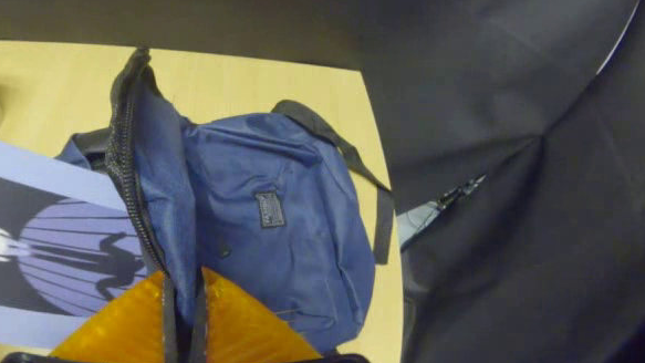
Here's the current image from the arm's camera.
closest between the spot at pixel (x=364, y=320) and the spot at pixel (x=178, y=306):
The spot at pixel (x=178, y=306)
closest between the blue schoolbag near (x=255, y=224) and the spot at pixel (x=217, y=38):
The blue schoolbag near (x=255, y=224)
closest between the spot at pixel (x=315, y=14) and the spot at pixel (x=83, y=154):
The spot at pixel (x=83, y=154)
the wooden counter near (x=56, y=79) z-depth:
0.438 m
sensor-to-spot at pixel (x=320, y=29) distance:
0.520 m
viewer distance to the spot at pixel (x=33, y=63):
0.434 m
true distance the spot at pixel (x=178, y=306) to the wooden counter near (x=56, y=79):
0.542 m
